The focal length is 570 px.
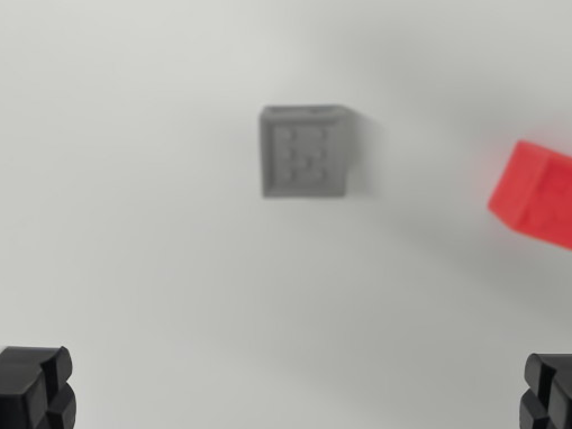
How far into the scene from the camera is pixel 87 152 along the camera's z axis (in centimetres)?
41.9

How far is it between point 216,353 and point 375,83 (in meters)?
0.24

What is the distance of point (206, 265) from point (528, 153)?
0.809ft

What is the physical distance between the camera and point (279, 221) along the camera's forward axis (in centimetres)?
42.7

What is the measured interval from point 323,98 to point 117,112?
146mm

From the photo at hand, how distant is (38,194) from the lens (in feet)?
1.41

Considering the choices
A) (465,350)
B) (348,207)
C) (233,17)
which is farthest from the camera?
(465,350)

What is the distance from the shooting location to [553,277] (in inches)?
16.93

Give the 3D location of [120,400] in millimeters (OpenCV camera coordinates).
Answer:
(-135, 153, 476)

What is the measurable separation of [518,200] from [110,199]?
0.29 meters

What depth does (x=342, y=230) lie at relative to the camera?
42.7 centimetres

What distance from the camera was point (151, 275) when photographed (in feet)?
1.46

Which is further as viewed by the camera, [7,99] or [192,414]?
[192,414]

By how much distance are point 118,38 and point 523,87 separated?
11.08 inches

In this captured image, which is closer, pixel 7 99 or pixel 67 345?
pixel 7 99

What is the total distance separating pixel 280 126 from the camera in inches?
14.03

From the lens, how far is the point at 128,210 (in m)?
0.43

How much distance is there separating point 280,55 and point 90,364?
286mm

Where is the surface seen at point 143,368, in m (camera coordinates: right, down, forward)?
(-0.115, 0.125, 0.467)

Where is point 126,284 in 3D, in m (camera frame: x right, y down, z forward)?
(-0.123, 0.054, 0.447)

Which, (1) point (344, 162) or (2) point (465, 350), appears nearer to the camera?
(1) point (344, 162)

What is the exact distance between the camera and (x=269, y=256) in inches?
17.12

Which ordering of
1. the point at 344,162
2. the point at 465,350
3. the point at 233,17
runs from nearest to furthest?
the point at 344,162, the point at 233,17, the point at 465,350
